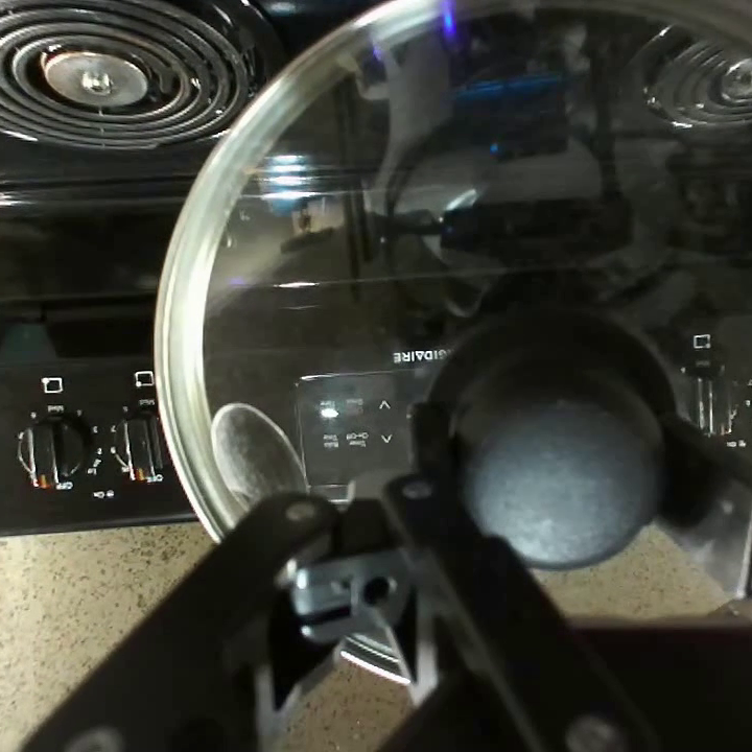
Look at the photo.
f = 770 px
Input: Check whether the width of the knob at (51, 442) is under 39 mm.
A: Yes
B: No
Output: B
